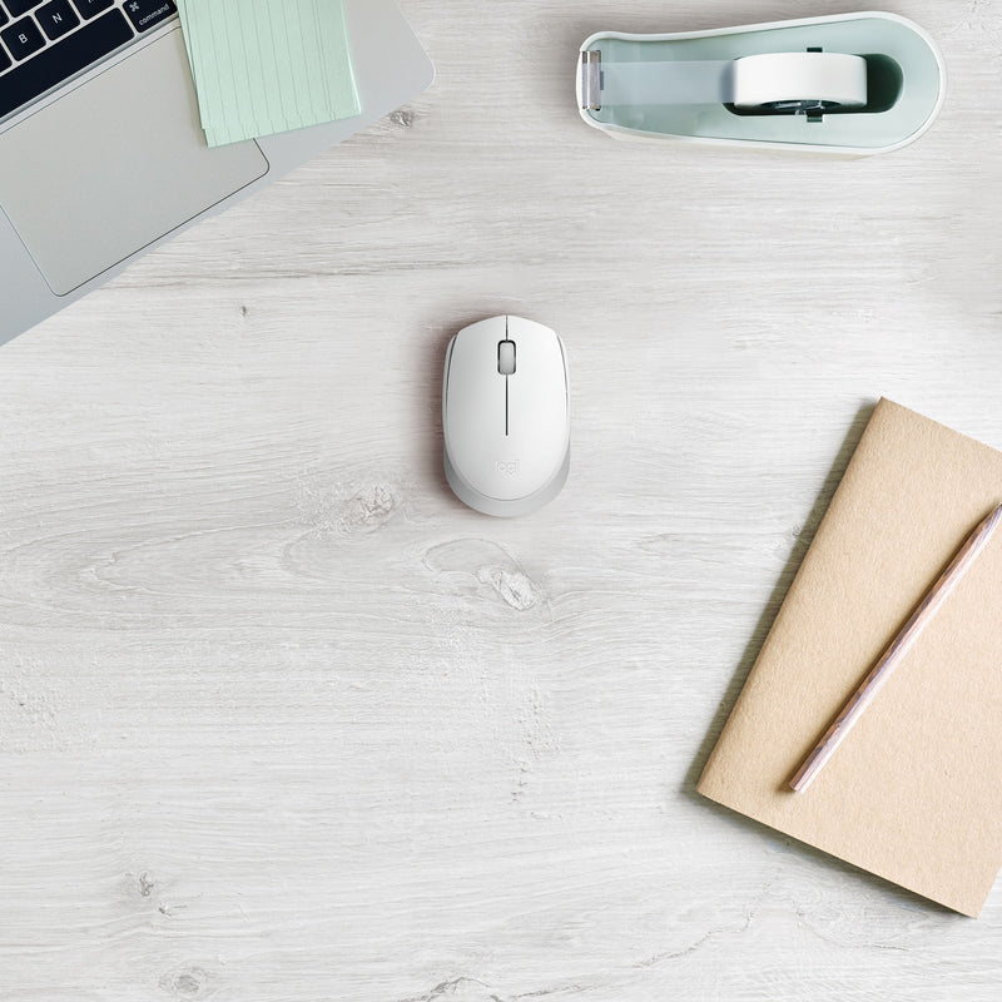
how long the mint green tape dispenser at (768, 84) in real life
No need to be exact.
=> 7 inches
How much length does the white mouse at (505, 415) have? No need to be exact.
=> 4 inches
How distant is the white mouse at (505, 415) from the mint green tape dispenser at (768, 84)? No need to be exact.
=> 8 inches
